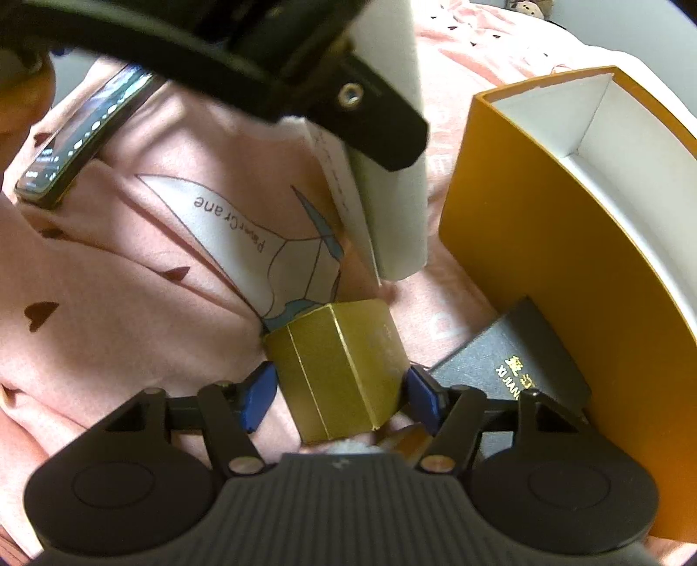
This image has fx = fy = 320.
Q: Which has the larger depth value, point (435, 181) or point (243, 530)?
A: point (435, 181)
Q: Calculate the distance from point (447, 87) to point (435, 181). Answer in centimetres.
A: 7.5
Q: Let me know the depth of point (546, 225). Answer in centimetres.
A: 11.3
